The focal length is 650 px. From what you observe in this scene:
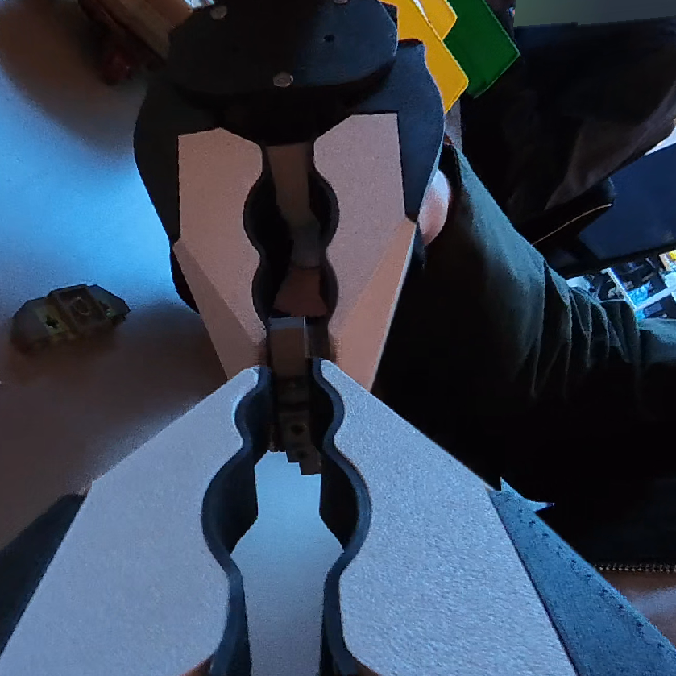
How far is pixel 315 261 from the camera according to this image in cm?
23.5

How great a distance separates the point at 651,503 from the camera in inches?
14.98

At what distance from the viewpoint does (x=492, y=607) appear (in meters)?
0.075

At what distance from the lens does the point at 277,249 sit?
0.707 feet

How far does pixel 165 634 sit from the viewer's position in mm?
69

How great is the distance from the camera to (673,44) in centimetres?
110.6

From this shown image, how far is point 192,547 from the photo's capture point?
82 mm

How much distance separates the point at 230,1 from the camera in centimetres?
23.2

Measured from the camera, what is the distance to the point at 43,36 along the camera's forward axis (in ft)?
0.996
